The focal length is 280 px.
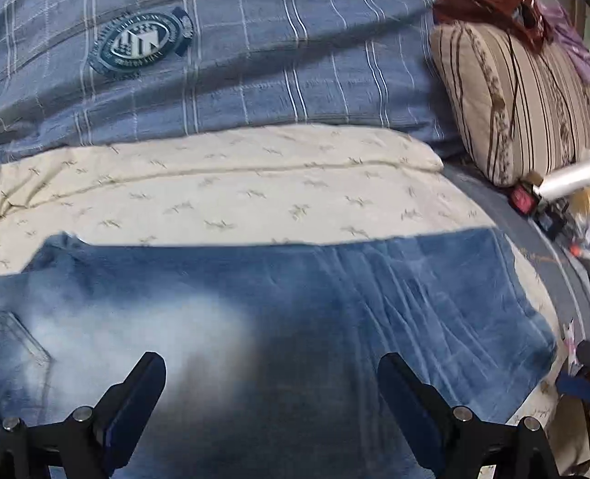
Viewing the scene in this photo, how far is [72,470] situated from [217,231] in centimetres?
20.8

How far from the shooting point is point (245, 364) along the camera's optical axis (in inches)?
5.82

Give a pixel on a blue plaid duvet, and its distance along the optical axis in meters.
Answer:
(270,78), 0.385 meters

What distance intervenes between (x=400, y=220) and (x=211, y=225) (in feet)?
0.598

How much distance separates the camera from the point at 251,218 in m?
0.249

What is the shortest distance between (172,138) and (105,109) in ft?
0.371

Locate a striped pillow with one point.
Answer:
(521,101)

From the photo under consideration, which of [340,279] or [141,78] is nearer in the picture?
[340,279]

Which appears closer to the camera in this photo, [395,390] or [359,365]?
[395,390]

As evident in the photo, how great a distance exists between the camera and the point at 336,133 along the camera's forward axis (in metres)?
0.392

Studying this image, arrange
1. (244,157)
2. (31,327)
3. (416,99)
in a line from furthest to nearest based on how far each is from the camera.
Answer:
(416,99)
(244,157)
(31,327)

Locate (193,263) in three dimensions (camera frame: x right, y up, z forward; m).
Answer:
(-0.073, -0.016, 0.193)

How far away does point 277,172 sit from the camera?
1.030 feet

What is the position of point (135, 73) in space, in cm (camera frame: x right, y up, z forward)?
(-21.4, 24.7, 30.0)

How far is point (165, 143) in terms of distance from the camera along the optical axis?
0.340 metres

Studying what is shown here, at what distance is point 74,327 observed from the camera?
0.136 m

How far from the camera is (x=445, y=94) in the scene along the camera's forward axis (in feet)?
1.554

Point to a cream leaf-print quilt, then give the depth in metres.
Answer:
[224, 192], 0.275 metres

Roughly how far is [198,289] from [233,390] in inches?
2.90

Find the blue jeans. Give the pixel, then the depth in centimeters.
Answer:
(315, 302), 18.5 centimeters

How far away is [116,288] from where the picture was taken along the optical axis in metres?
0.166
